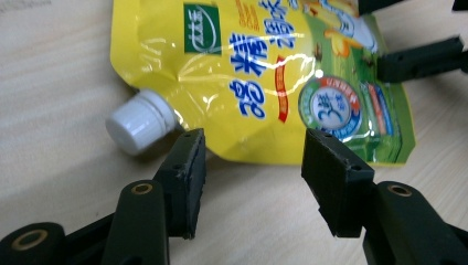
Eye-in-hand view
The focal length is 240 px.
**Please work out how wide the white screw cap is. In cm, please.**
That'd be about 2.7 cm.

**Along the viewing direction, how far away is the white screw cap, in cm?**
I'd say 9.9 cm.

